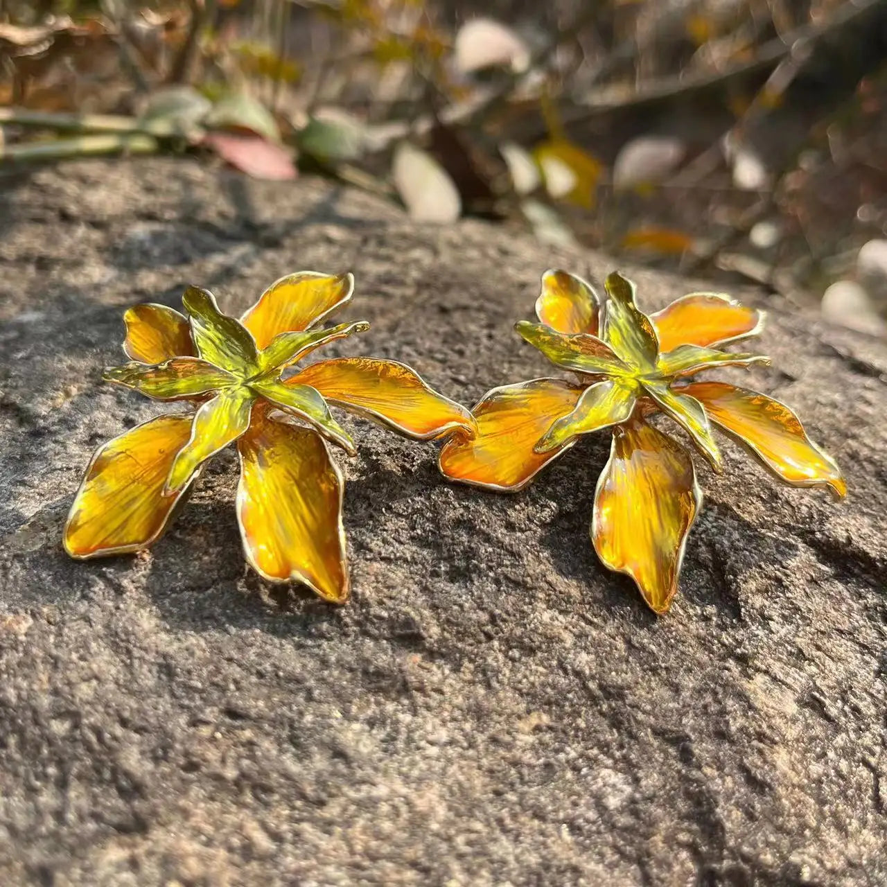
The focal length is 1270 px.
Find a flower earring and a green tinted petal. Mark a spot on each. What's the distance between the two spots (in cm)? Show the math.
Flower earring: at (252, 420), depth ≈ 18.6 cm
Green tinted petal: at (170, 377), depth ≈ 18.6 cm
Offset across the image ≈ 1.3 cm
Depth offset = 18.6 - 18.6 = 0.0 cm
Total distance = √(offset across the image² + depth offset²) = √(1.3² + 0.0²) = 1.3 cm
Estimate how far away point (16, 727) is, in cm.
16.2
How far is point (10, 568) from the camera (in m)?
0.177
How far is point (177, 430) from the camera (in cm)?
18.4
